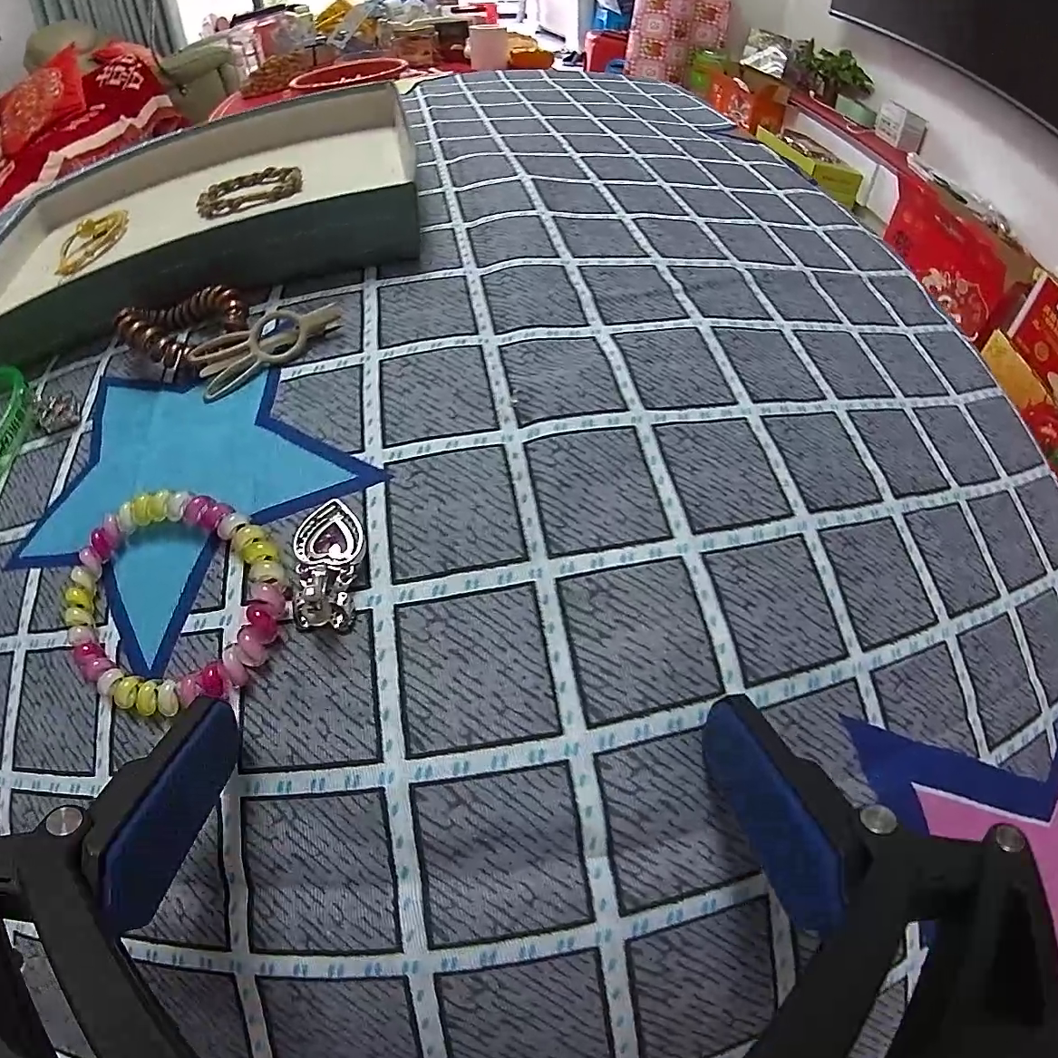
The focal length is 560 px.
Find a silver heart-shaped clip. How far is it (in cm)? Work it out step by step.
Position in the image: (326, 572)
Opposite edges: (294, 565), (363, 564)
Apparent size = sqrt((363 - 294)^2 + (565 - 564)^2) = 69 px
Physical size ≈ 1.7 cm
Depth = focal length * physical size / apparent size = 560 * 1.7 / 69 = 13.8 cm
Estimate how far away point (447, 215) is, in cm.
22.5
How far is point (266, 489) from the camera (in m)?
0.151
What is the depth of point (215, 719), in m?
0.099
